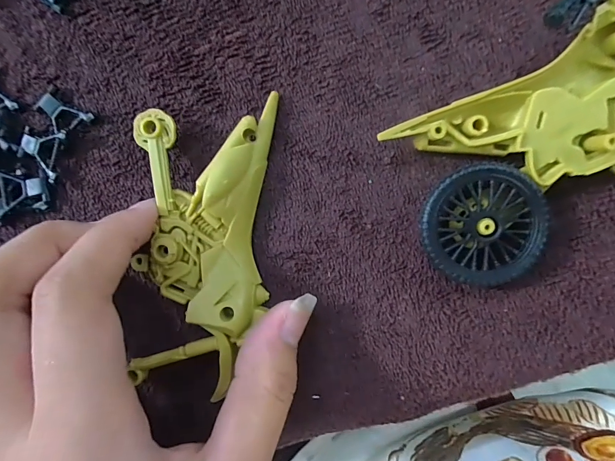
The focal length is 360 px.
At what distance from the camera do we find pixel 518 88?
110 mm

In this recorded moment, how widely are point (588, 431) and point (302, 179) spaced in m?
0.19

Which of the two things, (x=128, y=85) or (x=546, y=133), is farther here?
(x=128, y=85)

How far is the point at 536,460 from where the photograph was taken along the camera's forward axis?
0.555 ft

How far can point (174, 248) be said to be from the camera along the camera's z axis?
121 millimetres

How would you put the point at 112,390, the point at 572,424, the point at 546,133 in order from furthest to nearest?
1. the point at 572,424
2. the point at 546,133
3. the point at 112,390

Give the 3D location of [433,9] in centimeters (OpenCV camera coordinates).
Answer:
(4.2, -7.4, 12.1)

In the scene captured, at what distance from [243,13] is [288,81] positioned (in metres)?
0.03

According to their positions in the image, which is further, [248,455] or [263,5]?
[263,5]

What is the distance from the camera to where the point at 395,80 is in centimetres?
12.3

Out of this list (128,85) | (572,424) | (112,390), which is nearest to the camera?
(112,390)

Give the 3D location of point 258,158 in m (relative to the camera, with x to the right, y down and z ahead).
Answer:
(-0.017, -0.025, 0.124)

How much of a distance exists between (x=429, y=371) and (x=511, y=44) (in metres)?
0.11

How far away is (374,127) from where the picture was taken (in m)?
0.12

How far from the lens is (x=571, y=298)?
119 mm

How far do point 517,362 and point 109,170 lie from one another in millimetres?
160

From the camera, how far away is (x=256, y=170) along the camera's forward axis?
124mm

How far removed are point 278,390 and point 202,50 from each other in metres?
0.12

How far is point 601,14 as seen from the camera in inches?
4.10

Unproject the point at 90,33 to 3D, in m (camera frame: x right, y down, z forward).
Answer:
(-0.080, -0.072, 0.132)

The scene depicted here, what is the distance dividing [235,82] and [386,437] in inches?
9.11

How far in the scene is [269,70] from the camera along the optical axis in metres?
0.13

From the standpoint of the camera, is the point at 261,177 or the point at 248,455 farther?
the point at 261,177
